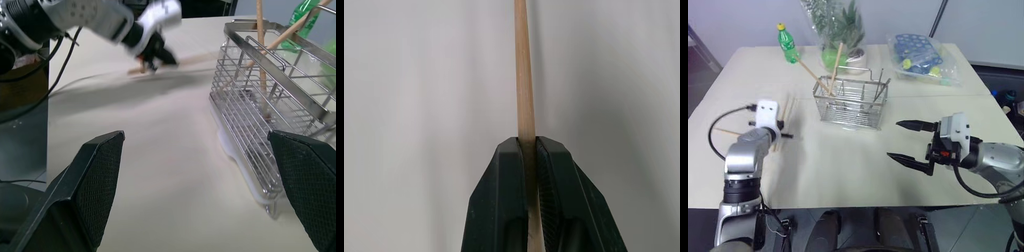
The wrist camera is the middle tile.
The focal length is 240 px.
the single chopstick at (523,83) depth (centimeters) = 9.8
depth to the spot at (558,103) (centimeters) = 14.3
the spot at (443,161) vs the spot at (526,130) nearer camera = spot at (526,130)
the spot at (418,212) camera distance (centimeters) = 12.6
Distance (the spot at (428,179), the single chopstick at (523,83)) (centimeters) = 7.7
